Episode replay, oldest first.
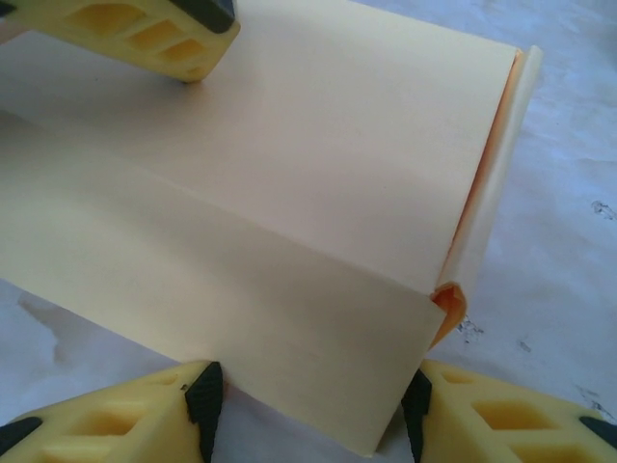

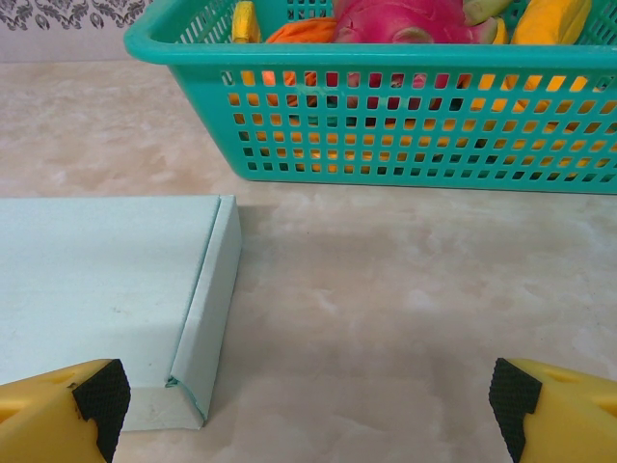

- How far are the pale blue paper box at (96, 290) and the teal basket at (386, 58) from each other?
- 15.9 centimetres.
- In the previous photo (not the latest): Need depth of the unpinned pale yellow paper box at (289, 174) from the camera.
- 8.9 centimetres.
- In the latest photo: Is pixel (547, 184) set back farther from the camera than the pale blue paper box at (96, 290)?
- Yes.
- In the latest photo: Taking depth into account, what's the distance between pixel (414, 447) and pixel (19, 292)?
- 17.8 centimetres.
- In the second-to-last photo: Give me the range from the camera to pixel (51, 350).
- 9.9 centimetres.
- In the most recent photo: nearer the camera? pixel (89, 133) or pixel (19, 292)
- Pixel (19, 292).
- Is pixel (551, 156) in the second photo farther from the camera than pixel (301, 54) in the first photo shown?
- Yes.
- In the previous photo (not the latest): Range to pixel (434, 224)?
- 8.3 centimetres.
